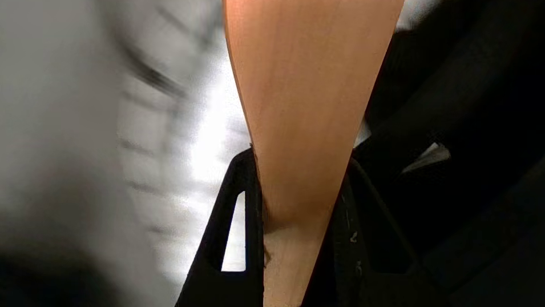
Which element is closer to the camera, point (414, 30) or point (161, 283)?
point (414, 30)

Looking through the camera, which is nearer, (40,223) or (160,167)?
(160,167)

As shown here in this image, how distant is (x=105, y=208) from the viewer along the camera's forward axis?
0.656 metres

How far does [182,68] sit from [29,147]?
0.505 m

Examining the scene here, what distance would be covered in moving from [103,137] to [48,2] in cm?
26.7

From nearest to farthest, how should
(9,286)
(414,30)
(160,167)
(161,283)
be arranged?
(414,30)
(160,167)
(9,286)
(161,283)

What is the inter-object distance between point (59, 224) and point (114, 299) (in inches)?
6.79

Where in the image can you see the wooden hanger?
(308, 80)

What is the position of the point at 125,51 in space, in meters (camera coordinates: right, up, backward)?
(-0.259, 0.179, -0.651)

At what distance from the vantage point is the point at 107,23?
656 mm

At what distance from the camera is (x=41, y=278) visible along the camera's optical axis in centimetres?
66.8

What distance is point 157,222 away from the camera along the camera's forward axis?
1.059ft

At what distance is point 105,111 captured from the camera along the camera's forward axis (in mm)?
657

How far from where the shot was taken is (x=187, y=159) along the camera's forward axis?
32.6 centimetres

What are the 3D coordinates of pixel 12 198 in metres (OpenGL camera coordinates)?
(-0.491, -0.085, -0.678)

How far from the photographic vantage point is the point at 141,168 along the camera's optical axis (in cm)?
32.2

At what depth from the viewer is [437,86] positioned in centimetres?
22.8

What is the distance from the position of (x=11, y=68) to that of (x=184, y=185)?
57.4cm
